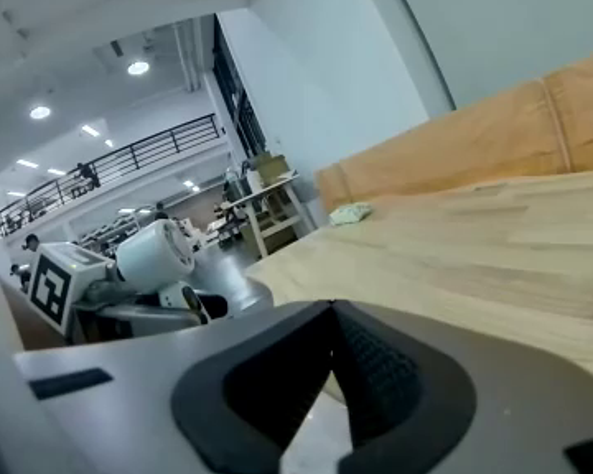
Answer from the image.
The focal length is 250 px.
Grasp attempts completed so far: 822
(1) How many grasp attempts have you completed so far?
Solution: 822 grasp attempts
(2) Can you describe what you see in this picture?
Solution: Your dark gripper is in front of a light wooden surface with a small pale green item on it, with white robotic equipment to the left and a large indoor workspace with an upper level behind.
(3) What's the distance between the spot at x=473, y=61 and the point located at x=160, y=257 in meters? Answer in JSON.
Solution: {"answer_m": 1.06}
(4) nearer the camera? the spot at x=277, y=91 or the spot at x=154, y=196
Answer in JSON.
Solution: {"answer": "spot at x=277, y=91"}
(5) Range to the spot at x=473, y=61 in meters? Answer in JSON.
Solution: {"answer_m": 0.61}
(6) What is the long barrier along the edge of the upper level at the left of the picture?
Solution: It is a metal railing.
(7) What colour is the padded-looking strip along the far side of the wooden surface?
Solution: It is orange-brown.
(8) I want to know how far the point located at x=160, y=257 is from the camera. Answer in meters. Answer in JSON.
Solution: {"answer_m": 0.22}
